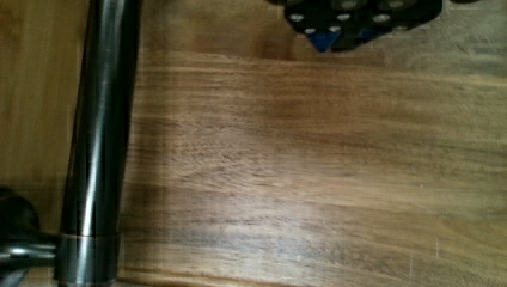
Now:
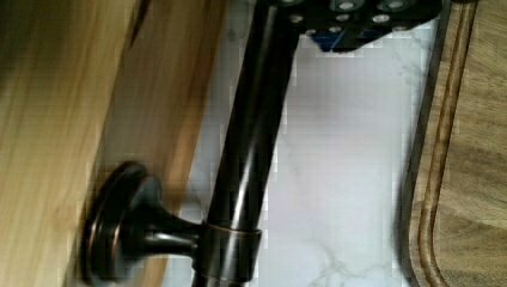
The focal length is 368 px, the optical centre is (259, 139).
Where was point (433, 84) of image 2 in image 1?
out of view
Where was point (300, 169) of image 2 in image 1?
out of view
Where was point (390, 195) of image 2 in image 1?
out of view
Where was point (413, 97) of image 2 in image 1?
out of view
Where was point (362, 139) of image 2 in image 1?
out of view
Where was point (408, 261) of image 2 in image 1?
out of view
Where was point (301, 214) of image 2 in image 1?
out of view
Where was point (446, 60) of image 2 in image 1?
out of view
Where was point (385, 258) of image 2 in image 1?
out of view
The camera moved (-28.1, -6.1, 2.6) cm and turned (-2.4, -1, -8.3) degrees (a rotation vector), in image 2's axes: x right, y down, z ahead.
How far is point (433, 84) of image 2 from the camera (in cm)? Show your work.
In image 1: out of view, so can't triangulate
Estimated depth ≈ 22.2 cm
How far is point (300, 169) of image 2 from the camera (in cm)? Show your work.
In image 1: out of view, so can't triangulate
Estimated depth ≈ 23.1 cm
